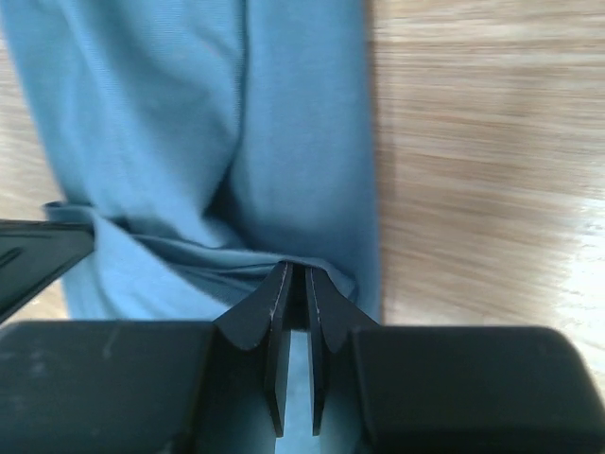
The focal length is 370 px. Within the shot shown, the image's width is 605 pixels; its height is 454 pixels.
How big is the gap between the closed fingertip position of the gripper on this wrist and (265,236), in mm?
20

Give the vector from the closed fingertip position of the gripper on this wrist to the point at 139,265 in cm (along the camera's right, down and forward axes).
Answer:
(-8.1, 0.2, 3.8)

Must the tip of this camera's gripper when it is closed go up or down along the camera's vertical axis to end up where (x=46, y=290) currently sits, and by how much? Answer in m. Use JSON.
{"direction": "down", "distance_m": 0.037}

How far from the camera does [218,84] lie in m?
0.138

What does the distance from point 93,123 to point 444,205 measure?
17.3 cm

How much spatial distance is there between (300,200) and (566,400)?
11.6 centimetres

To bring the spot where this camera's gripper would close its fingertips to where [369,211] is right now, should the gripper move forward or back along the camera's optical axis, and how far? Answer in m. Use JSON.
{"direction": "back", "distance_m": 0.019}

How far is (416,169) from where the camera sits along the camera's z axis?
12.3 centimetres

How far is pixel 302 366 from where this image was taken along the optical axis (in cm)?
15.7

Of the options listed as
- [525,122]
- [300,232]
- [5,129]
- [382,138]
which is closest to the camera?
[525,122]

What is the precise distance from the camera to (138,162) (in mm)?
147

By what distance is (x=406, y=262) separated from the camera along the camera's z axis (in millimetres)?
135

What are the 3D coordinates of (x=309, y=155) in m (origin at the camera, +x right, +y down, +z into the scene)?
(0.002, -0.026, 0.134)

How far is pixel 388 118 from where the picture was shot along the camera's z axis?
0.401 feet

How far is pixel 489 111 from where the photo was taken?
107mm

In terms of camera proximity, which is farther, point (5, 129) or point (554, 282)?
point (5, 129)

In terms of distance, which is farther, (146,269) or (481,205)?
(146,269)

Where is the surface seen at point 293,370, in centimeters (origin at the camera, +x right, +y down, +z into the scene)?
(-0.5, 6.2, 15.9)

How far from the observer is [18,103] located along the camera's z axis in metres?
0.238

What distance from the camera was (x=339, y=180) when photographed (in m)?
0.131

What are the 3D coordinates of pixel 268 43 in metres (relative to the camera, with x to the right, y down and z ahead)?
(-0.012, -0.063, 0.126)

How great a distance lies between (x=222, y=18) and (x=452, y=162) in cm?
9.2

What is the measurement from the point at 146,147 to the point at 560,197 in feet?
0.453

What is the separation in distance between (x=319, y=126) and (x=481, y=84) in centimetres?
5.2

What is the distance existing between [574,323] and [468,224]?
0.044m

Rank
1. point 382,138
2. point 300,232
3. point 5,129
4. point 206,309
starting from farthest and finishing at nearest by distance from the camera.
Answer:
point 5,129 > point 206,309 > point 300,232 > point 382,138

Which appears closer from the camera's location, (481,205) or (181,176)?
(481,205)
